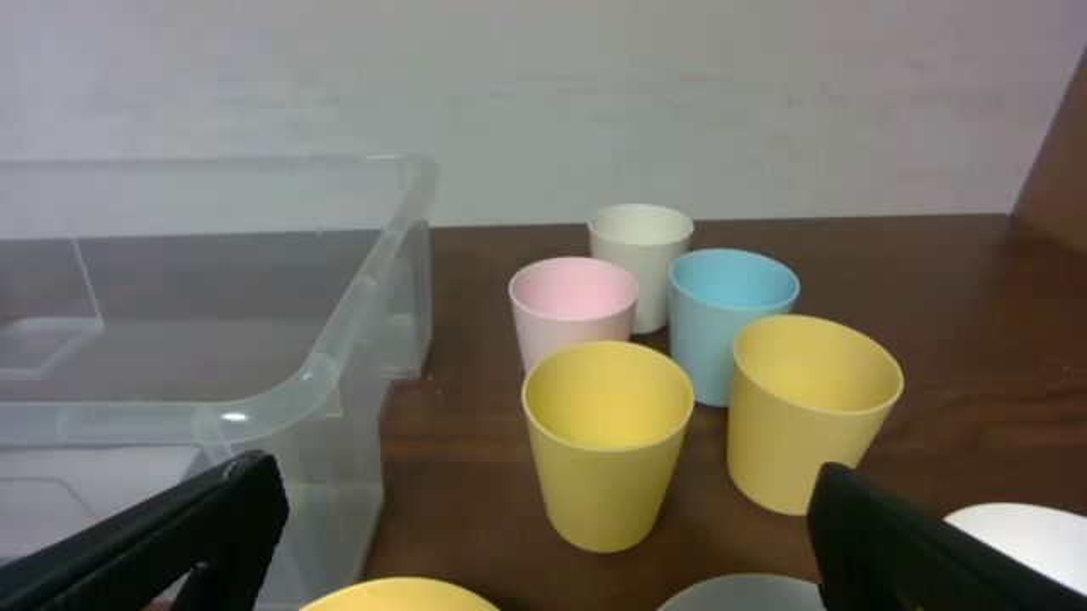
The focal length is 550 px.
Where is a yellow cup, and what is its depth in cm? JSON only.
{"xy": [605, 392], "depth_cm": 28.3}
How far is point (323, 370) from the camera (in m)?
0.184
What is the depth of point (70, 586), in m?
0.060
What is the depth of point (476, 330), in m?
0.439
